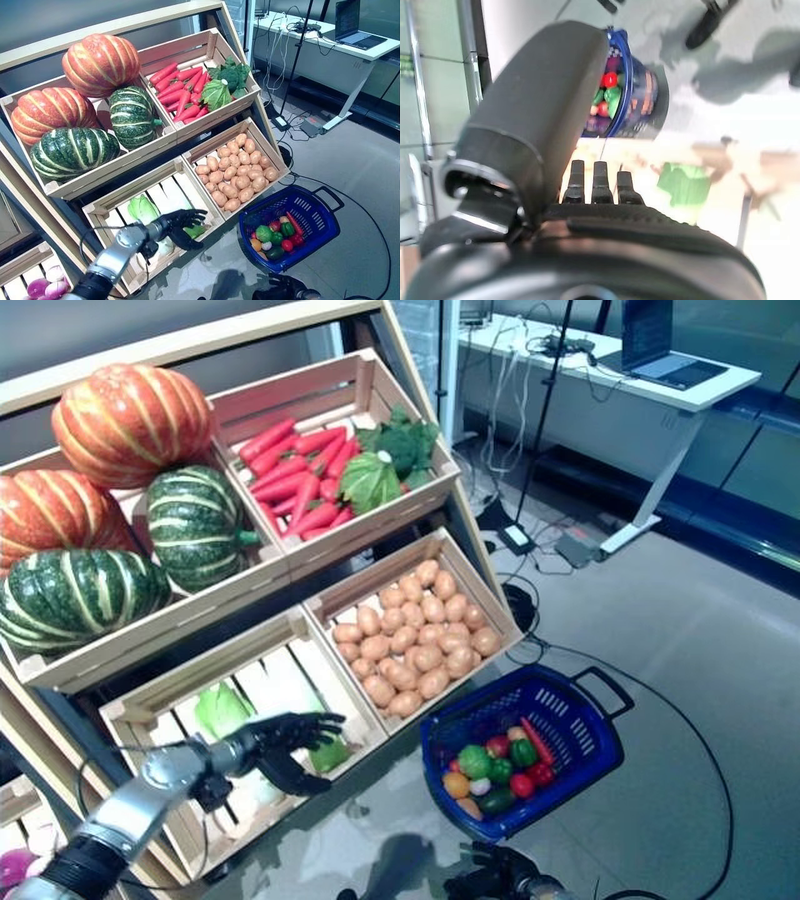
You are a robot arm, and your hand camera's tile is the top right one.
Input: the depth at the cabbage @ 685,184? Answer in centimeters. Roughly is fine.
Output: 35 cm
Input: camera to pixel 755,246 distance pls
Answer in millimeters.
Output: 290 mm
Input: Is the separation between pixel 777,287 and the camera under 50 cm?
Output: yes
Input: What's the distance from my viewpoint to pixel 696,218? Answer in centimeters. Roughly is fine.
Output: 36 cm
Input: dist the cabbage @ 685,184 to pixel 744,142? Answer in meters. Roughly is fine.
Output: 0.41 m
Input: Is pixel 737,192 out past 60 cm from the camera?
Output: no
